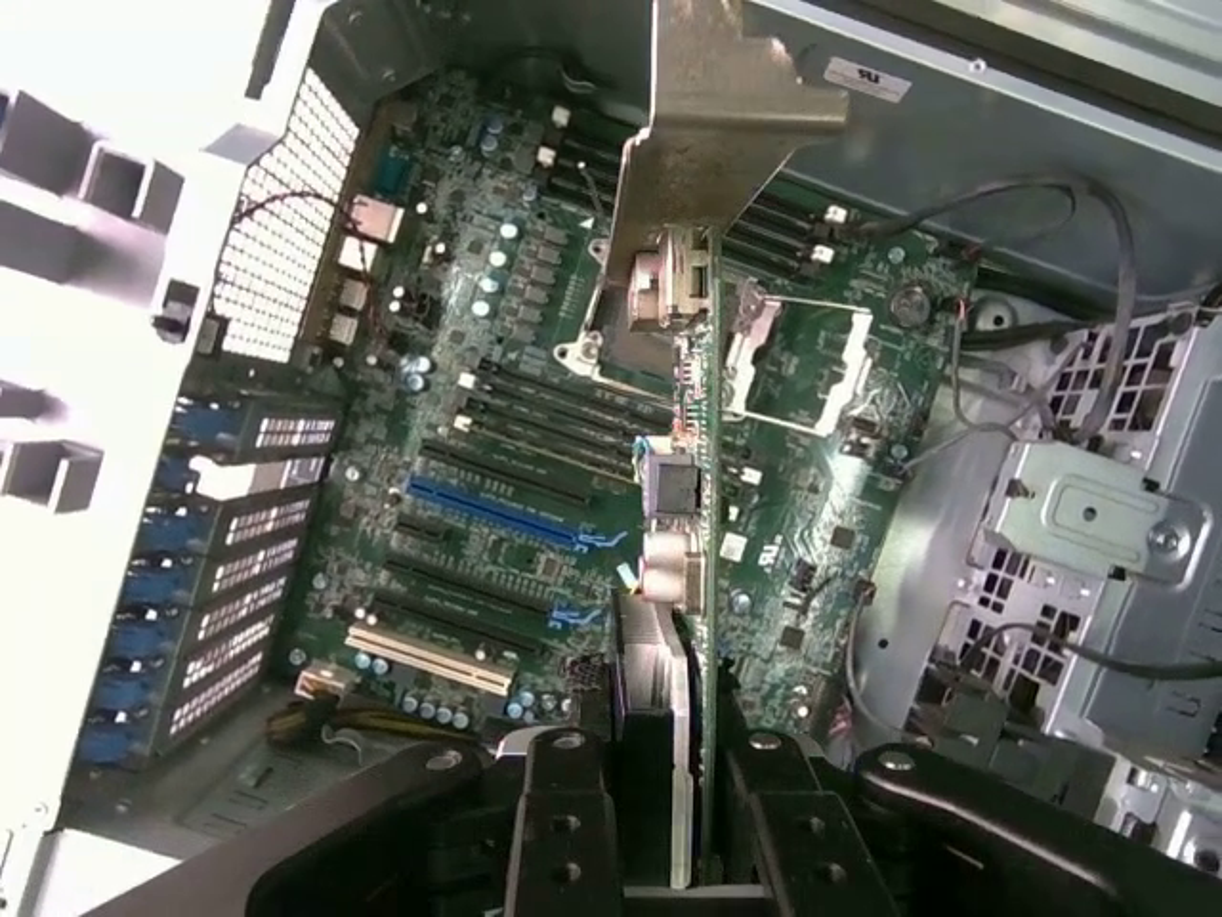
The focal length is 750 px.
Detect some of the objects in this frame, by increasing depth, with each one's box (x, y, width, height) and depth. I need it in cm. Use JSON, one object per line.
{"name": "black cable", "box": [959, 623, 263, 59], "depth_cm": 31.6}
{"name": "black cable", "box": [265, 692, 212, 53], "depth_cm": 32.5}
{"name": "black cable", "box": [903, 344, 180, 128], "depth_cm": 38.1}
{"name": "green motherboard", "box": [277, 73, 697, 664], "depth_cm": 38.7}
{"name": "black cable", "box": [960, 321, 128, 31], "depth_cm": 39.8}
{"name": "black cable", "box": [974, 264, 141, 57], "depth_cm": 40.4}

